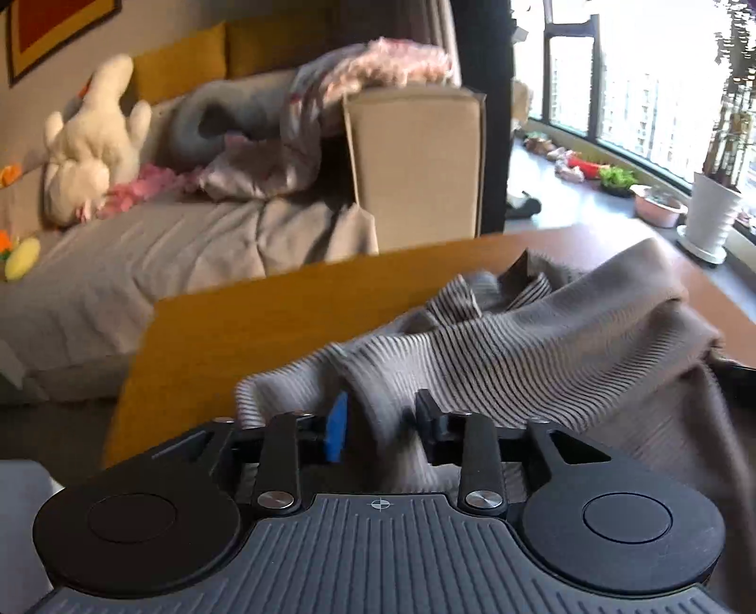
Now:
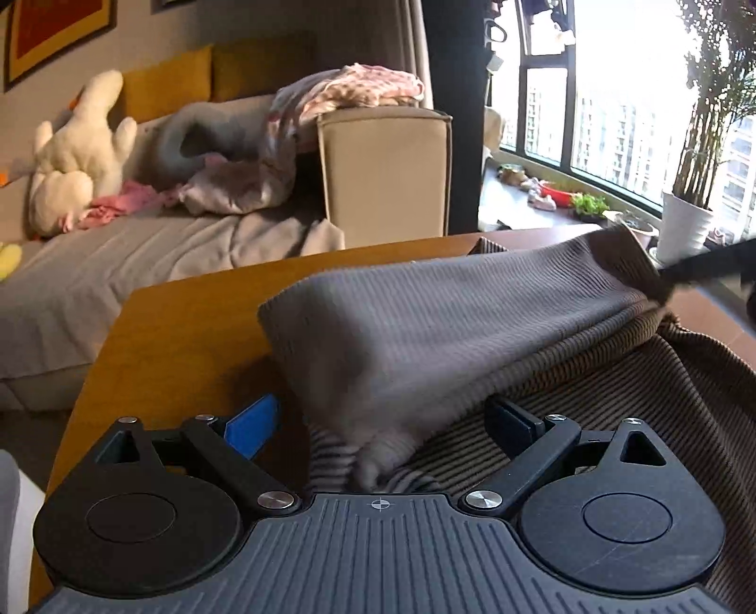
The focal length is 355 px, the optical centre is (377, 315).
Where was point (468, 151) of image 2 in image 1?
[499, 128]
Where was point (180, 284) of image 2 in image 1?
[211, 293]
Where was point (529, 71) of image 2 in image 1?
[553, 39]
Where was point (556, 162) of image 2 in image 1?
[582, 132]
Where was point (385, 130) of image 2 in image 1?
[416, 111]
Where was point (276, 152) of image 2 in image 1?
[299, 135]
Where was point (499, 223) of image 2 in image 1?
[525, 196]
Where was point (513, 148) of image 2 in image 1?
[538, 116]
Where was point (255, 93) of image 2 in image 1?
[273, 67]
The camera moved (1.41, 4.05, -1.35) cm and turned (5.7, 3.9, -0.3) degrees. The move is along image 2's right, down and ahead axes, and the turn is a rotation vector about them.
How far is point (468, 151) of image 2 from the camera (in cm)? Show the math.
In image 1: (499, 128)
Lens distortion: too large to triangulate
Depth ~ 112.9 cm
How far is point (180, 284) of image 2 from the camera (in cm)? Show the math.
In image 1: (211, 293)
Lens distortion: too large to triangulate
Depth ~ 31.5 cm
